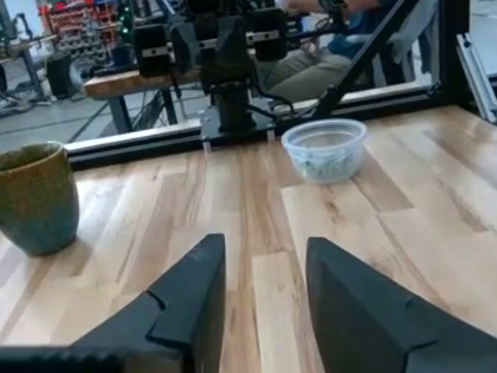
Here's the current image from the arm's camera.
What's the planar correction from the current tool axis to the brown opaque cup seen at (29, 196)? Shift 9.0 in to the left and 4.9 in down.
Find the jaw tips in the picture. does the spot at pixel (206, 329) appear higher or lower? In the picture, the spot at pixel (206, 329) appears lower than the jaw tips.
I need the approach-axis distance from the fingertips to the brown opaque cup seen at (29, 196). 13.9 in in the pointing direction.
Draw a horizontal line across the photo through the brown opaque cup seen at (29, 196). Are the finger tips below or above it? In the photo, the finger tips are below the brown opaque cup seen at (29, 196).
